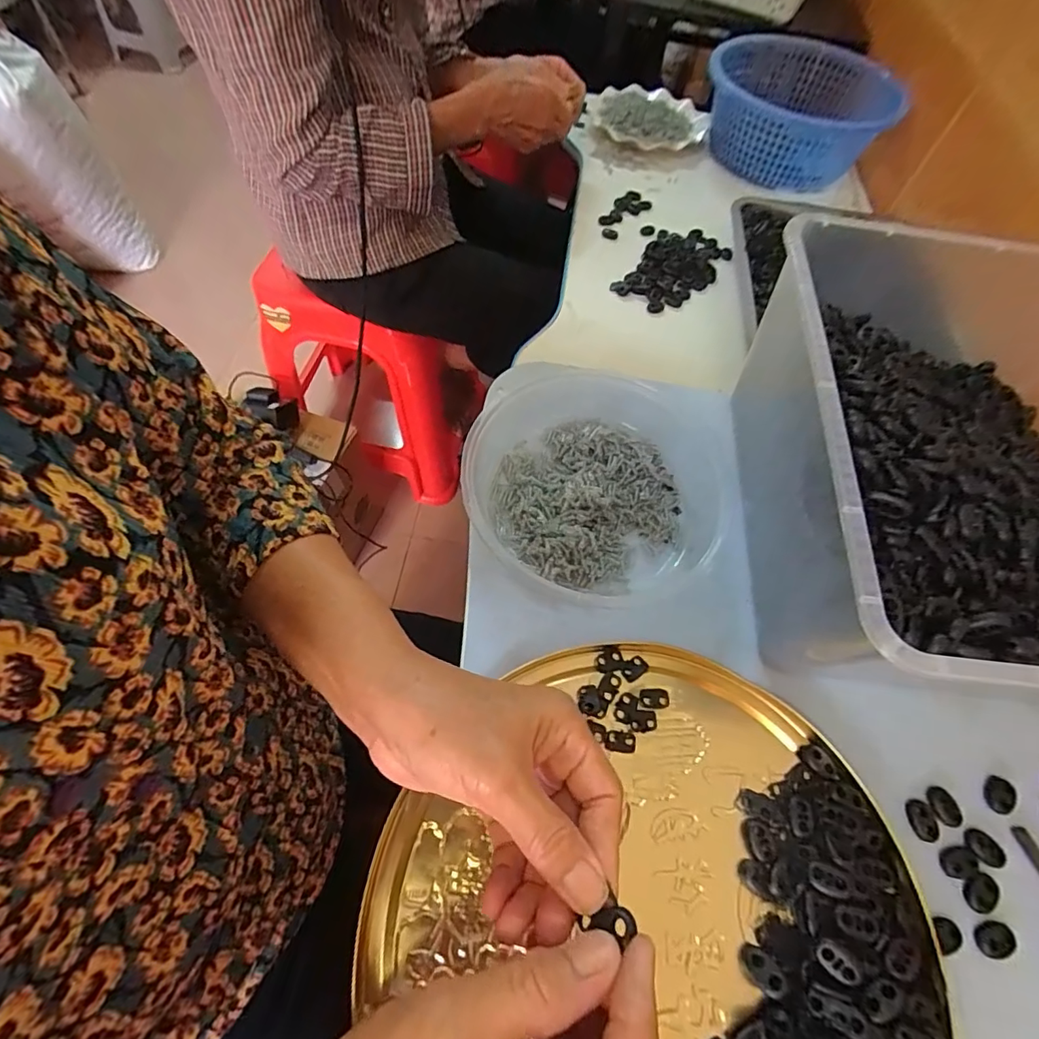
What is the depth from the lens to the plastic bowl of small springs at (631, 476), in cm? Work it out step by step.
Edges: (461, 482), (722, 484)
Actual size across the line of sight ≈ 19.8 cm
Size in the image = sqrt((722 - 461)^2 + (484 - 482)^2) = 261 px
Focal length ≈ 510 px
Depth = focal length * actual size / size in the image = 510 * 19.8 / 261 = 38.7 cm
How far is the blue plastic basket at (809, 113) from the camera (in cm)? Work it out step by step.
Edges: (710, 107), (909, 107)
Actual size across the line of sight ≈ 30.7 cm
Size in the image = 909 - 710 = 199 px
Depth = focal length * actual size / size in the image = 510 * 30.7 / 199 = 78.7 cm
